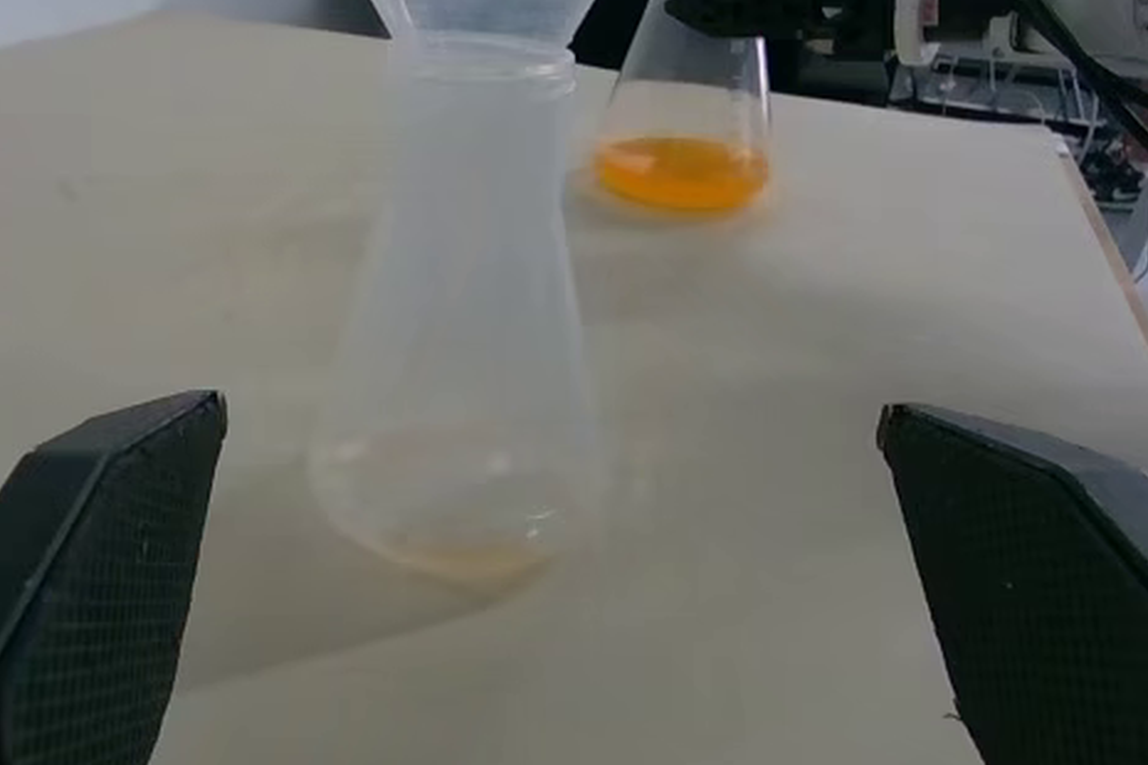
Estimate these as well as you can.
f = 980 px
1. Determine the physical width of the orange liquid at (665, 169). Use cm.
Somewhere near 3.5 cm.
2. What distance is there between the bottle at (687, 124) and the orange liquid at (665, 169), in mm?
It comes to 23 mm.
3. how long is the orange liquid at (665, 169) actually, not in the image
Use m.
around 0.084 m
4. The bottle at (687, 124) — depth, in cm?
44.5 cm, roughly.
